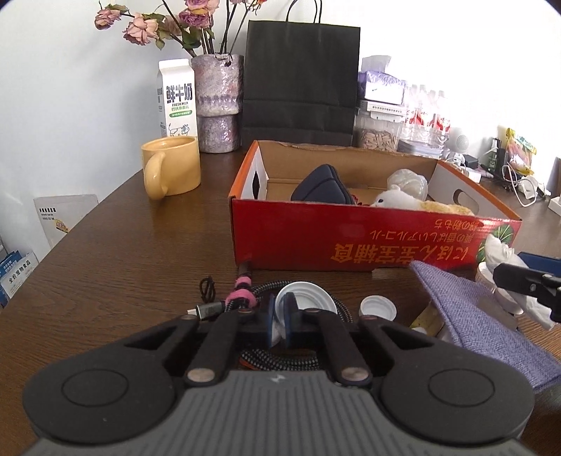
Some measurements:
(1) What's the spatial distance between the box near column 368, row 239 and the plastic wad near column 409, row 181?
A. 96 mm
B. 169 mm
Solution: B
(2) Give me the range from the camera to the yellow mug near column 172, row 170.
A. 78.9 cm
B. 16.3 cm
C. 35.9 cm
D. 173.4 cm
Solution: C
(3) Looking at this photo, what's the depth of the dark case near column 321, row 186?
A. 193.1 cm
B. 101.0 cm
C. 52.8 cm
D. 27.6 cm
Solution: D
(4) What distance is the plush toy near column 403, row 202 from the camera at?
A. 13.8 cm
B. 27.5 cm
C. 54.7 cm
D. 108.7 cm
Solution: B
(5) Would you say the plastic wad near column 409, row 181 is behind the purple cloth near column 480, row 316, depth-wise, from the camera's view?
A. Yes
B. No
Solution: A
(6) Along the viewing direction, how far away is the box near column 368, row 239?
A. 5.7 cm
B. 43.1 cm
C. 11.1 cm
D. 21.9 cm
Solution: D
